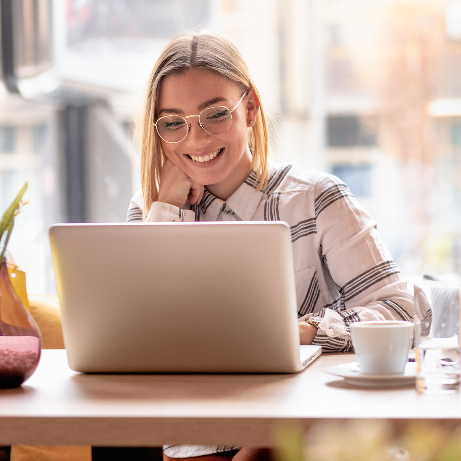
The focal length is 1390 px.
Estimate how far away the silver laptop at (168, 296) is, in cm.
198.3
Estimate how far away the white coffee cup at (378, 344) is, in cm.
193.6
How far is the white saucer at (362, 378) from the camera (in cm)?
191.7
